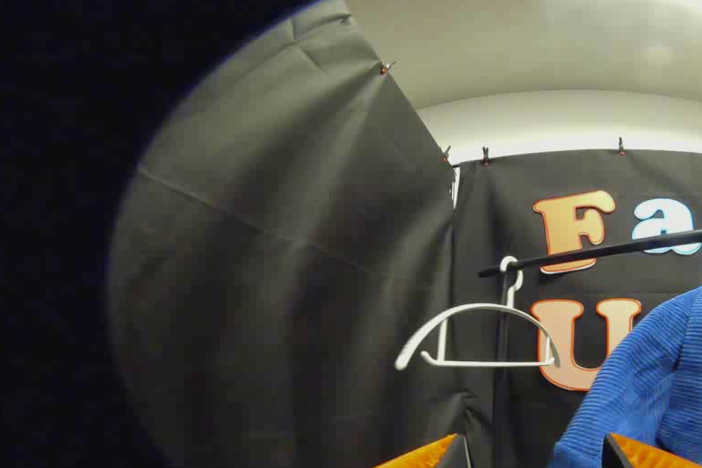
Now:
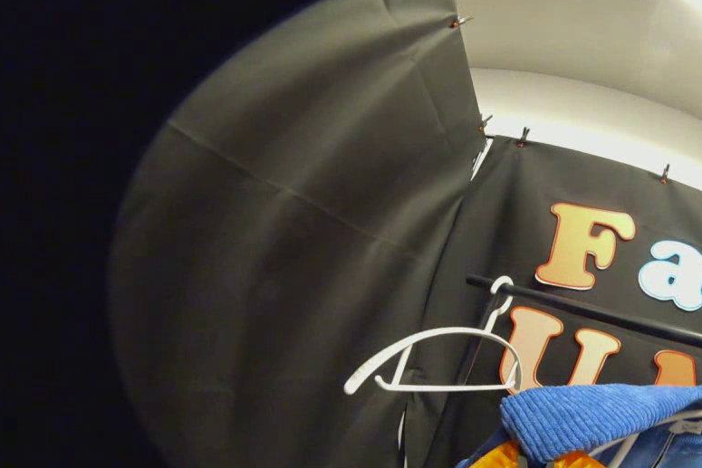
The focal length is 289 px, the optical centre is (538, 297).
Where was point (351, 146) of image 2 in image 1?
[339, 195]
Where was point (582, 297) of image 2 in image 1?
[589, 271]
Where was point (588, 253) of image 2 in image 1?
[580, 235]
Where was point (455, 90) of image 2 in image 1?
[409, 130]
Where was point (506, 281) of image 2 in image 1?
[511, 259]
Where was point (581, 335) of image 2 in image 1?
[601, 307]
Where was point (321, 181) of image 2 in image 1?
[324, 229]
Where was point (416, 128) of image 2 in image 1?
[388, 171]
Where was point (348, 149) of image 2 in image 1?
[338, 199]
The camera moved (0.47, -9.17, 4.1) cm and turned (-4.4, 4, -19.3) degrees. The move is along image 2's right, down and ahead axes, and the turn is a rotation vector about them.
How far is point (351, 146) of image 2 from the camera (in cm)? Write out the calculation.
In image 1: (339, 195)
Lens distortion: too large to triangulate
Depth by eye: about 37.9 cm
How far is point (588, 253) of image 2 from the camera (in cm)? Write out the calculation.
In image 1: (580, 235)
Lens distortion: too large to triangulate
Depth by eye: about 83.5 cm
